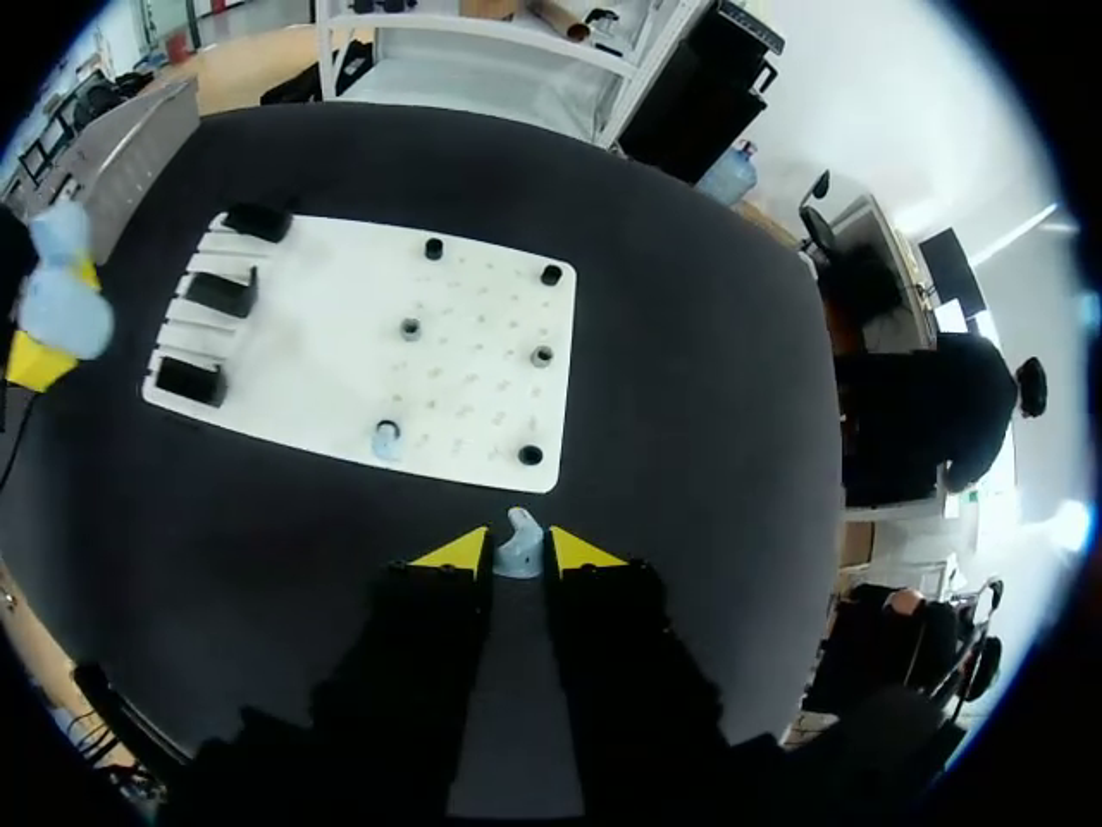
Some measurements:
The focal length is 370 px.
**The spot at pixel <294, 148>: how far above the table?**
Around 0.0 inches.

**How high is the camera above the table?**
Around 8.4 inches.

